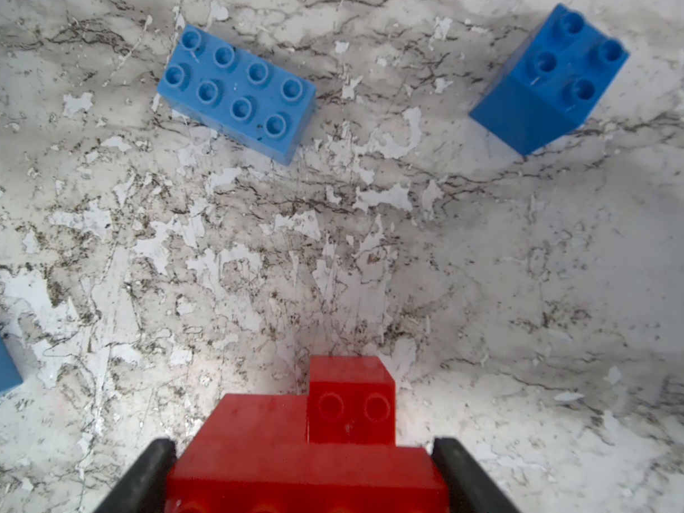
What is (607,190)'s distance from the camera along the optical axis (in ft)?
0.618

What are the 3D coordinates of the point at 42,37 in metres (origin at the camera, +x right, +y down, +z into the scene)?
(-0.150, -0.102, 0.169)

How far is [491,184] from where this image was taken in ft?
0.605

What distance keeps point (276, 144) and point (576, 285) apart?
0.483ft

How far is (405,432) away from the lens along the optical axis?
7.00 inches

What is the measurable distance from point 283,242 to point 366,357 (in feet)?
0.201

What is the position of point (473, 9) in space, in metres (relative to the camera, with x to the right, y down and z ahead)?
(0.061, -0.109, 0.186)

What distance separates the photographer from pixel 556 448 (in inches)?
7.20

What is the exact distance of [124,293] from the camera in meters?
0.169

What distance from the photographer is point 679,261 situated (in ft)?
0.622

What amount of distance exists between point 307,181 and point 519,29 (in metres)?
0.119

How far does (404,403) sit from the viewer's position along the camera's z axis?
178 millimetres

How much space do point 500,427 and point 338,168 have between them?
13.2cm

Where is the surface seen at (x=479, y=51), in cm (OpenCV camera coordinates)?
(6.3, -9.0, 18.6)

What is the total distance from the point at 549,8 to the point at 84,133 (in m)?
0.229

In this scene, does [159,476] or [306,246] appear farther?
[306,246]

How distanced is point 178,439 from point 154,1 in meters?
0.199

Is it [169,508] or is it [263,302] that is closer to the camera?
[169,508]

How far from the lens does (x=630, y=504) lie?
18.5 centimetres

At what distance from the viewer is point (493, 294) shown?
0.600 feet

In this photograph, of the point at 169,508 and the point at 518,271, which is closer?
the point at 169,508
